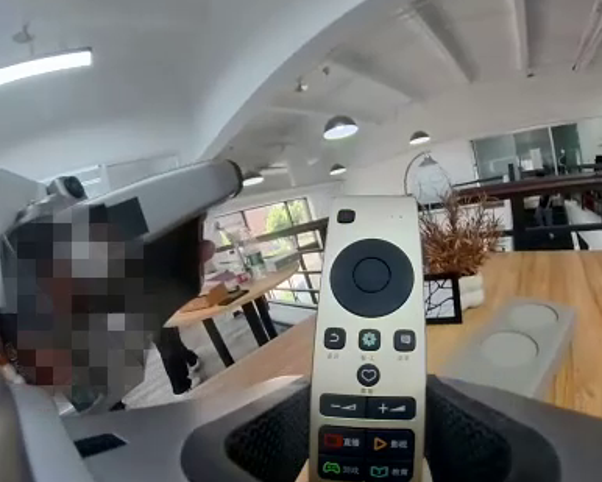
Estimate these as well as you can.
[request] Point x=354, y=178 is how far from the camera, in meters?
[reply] About 7.259 m from the camera.
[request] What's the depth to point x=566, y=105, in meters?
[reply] Roughly 2.776 m.
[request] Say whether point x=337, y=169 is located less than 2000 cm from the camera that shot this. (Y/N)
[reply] Y
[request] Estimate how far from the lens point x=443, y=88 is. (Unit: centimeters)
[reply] I'd estimate 448.9 cm.
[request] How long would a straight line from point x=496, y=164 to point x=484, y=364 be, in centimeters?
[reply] That's roughly 674.6 cm.
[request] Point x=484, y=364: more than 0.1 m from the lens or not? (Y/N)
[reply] Y
